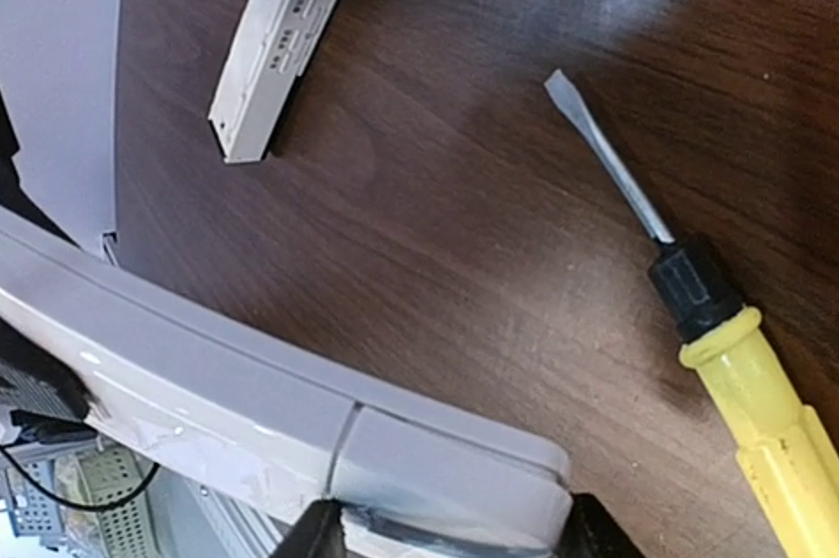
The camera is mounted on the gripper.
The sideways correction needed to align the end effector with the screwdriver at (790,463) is 6.6 cm to the right.
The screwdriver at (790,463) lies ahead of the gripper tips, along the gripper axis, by 0.5 cm.
